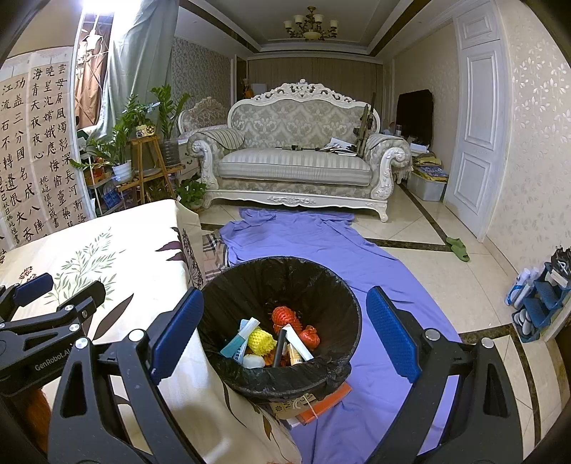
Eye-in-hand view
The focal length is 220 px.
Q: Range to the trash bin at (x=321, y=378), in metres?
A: 0.228 m.
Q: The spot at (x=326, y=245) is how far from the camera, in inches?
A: 56.7 in.
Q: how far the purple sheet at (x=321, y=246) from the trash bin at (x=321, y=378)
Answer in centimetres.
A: 122.1 cm.
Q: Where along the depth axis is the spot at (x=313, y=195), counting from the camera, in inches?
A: 69.0 in.
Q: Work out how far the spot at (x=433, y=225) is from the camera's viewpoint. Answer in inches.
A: 68.2 in.
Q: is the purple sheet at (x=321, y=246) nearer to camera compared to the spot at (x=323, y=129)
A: Yes.
